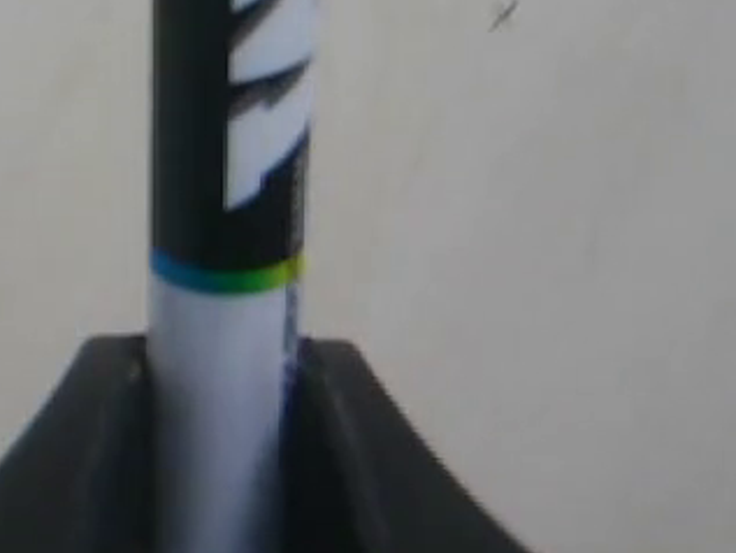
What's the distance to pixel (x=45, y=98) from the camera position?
34.7 centimeters

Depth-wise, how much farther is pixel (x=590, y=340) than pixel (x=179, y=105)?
24.9 centimeters

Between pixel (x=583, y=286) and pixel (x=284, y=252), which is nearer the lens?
Pixel (x=284, y=252)

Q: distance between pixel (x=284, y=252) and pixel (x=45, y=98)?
27.0 centimeters

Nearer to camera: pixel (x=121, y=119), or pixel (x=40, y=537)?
Pixel (x=40, y=537)

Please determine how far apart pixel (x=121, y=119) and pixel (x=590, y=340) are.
15.2 centimeters

